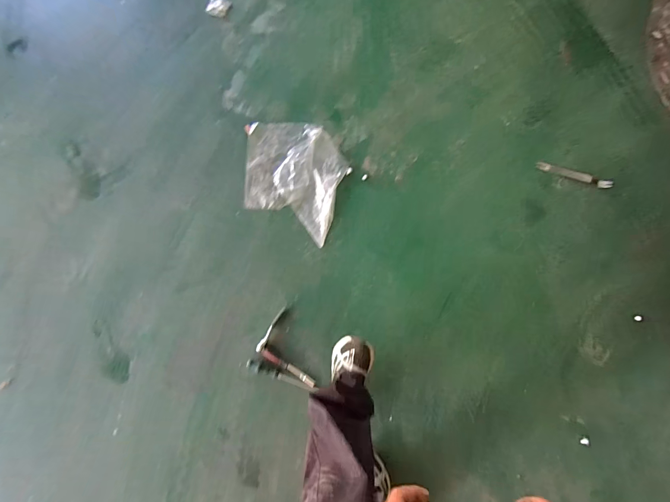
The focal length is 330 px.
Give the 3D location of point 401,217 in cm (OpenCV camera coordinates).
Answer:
(21.9, -11.0, 107.4)

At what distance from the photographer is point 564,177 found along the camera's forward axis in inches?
42.32

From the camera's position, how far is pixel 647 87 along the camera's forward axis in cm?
109.6

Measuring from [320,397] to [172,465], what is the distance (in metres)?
0.61

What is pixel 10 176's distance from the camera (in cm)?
110.5

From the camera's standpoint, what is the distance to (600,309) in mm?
1016

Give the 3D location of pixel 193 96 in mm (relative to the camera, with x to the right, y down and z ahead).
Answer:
(-501, -545, 1155)

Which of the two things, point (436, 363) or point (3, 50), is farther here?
point (3, 50)

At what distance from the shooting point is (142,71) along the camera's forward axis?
113.8 cm

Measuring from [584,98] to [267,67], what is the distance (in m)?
1.10

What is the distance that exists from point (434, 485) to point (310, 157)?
106.6 centimetres

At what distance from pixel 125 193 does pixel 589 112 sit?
1.61 m

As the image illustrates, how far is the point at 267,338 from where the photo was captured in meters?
1.02

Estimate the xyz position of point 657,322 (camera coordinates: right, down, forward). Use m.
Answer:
(0.996, 0.221, 1.009)

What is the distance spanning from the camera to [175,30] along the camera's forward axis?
3.753ft

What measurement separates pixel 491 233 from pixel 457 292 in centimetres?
22.2

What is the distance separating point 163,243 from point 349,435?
82.7 cm

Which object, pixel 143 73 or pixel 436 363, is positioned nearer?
pixel 436 363

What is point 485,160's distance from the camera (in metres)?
1.10

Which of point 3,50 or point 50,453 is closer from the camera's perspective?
point 50,453

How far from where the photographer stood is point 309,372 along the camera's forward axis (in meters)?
1.01
